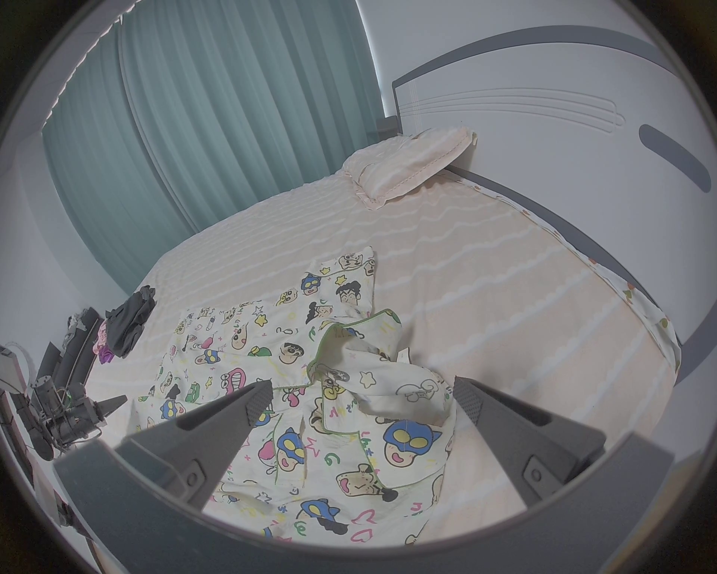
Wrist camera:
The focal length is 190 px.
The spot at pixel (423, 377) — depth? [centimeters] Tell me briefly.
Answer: Seen from the camera, the spot at pixel (423, 377) lies at a depth of 17.2 cm.
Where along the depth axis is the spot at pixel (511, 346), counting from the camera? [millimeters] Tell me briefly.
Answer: The z-distance from the camera to the spot at pixel (511, 346) is 202 mm.
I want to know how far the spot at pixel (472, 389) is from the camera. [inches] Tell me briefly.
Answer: The distance between the lens and the spot at pixel (472, 389) is 2.9 in.
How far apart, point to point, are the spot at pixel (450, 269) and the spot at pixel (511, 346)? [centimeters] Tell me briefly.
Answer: Straight-line distance, the spot at pixel (450, 269) to the spot at pixel (511, 346): 15.8 cm.
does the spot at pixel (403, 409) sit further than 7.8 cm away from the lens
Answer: yes
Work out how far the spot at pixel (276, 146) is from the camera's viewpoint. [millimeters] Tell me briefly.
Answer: The spot at pixel (276, 146) lies at roughly 1103 mm from the camera.
